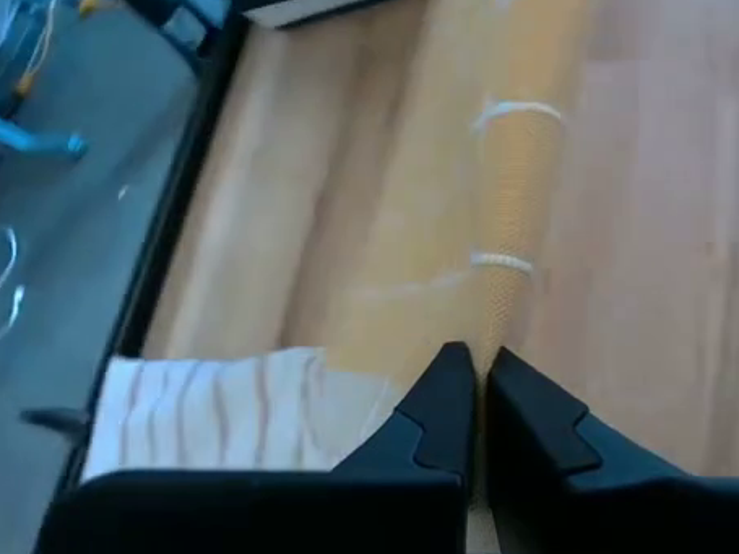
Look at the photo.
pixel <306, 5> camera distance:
17.7 in
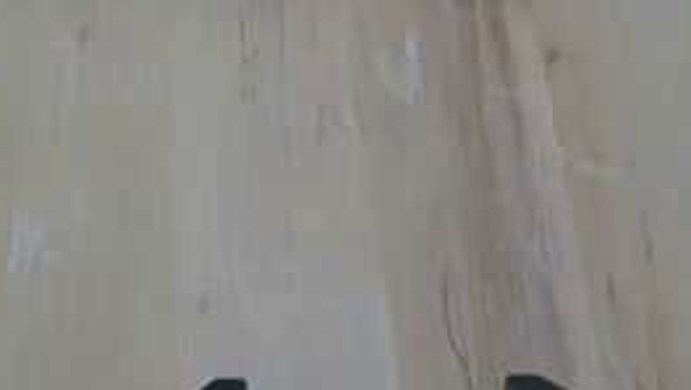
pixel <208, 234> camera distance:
6.8 in
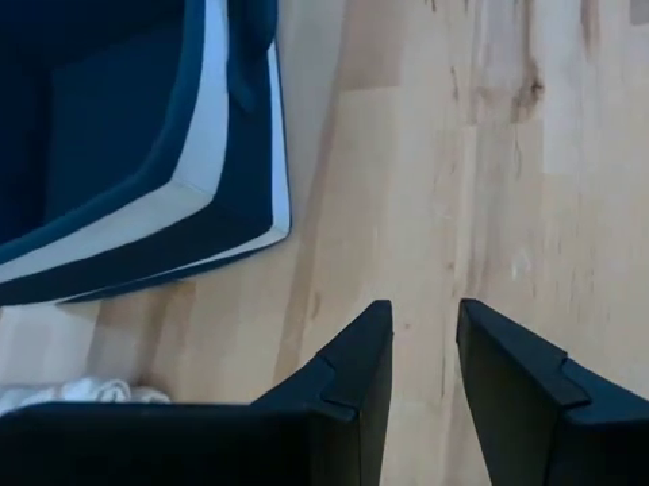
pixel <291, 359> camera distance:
10.5 in
